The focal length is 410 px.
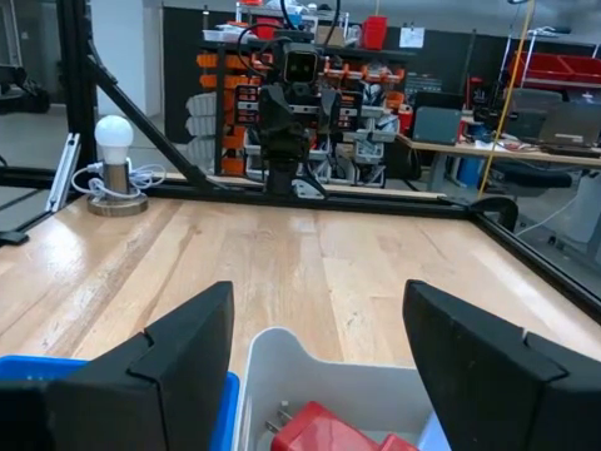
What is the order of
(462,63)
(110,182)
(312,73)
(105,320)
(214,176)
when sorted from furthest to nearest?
1. (462,63)
2. (214,176)
3. (110,182)
4. (312,73)
5. (105,320)

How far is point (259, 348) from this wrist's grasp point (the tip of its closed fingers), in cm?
15.4

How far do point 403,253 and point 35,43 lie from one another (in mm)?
5707

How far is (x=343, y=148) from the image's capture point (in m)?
2.44

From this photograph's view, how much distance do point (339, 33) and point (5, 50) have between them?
15.049 feet

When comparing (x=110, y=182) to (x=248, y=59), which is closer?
(x=110, y=182)

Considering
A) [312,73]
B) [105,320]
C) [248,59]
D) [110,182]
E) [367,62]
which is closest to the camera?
[105,320]

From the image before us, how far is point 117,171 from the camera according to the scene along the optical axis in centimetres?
63.9

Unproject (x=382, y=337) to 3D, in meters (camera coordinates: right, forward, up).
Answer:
(0.080, 0.403, -0.111)

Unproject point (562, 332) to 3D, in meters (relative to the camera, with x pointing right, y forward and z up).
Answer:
(0.281, 0.445, -0.115)

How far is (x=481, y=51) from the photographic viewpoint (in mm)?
4668

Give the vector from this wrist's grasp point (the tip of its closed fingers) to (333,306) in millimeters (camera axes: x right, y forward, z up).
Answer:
(31, 339, -70)

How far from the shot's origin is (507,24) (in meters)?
4.66

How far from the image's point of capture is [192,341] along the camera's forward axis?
0.07 m

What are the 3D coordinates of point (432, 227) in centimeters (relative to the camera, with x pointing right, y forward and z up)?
(23.3, 73.0, -0.4)

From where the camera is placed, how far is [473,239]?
687 millimetres

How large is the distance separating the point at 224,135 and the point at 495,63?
358.2 cm

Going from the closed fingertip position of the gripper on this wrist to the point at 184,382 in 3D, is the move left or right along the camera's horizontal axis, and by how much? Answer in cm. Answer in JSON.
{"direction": "left", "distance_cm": 2.4}

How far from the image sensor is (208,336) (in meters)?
0.08

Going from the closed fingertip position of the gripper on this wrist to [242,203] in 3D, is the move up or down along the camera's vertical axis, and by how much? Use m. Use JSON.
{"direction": "up", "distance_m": 0.060}

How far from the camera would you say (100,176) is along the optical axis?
2.280ft

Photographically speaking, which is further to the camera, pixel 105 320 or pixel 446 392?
pixel 105 320

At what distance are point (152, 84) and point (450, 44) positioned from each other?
3.58 metres

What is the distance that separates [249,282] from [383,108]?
6.666 feet

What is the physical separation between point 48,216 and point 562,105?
2992mm

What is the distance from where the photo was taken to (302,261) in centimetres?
54.6

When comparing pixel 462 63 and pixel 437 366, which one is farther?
pixel 462 63
